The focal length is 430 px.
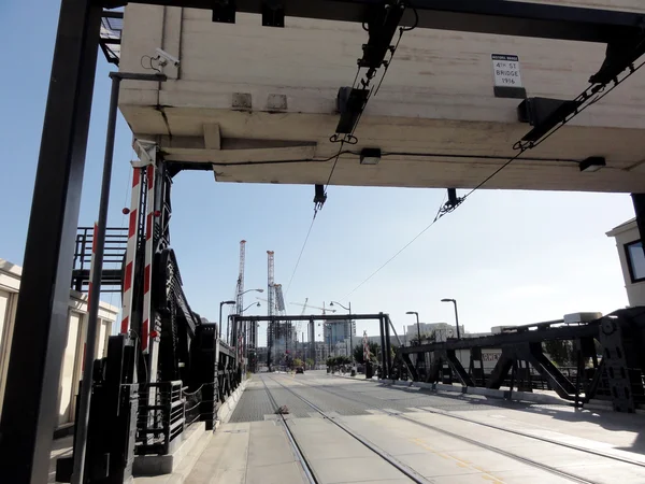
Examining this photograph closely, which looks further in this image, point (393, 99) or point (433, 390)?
point (433, 390)

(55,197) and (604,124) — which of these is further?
(604,124)

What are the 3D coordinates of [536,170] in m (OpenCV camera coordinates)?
(4.01, -1.34, 8.05)

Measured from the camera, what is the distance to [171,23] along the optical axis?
590 cm

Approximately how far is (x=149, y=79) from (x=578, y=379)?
14.6m

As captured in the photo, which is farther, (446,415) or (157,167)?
(446,415)

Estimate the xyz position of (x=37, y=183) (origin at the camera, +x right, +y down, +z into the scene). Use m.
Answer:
(-1.67, -0.34, 2.51)

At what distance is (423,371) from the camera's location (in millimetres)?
26797

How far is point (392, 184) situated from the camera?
8.78 m

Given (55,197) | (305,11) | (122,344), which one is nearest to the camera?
(55,197)

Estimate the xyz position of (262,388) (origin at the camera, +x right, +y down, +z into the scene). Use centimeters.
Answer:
(-405, 995, 2919)

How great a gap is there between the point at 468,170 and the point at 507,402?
10.9m

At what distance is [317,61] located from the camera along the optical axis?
6.04 m

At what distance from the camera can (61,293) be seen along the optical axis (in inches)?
97.5

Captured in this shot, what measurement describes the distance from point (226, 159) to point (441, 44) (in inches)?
147

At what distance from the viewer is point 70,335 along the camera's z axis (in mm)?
9078

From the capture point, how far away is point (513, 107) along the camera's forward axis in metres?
6.30

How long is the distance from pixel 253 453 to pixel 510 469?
451 cm

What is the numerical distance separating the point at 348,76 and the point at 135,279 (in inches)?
158

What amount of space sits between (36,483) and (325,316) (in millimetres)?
47083

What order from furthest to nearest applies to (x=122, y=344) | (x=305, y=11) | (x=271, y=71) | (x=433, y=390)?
1. (x=433, y=390)
2. (x=271, y=71)
3. (x=122, y=344)
4. (x=305, y=11)

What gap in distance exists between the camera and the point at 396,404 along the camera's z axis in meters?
16.1

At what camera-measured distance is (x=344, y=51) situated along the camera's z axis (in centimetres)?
617
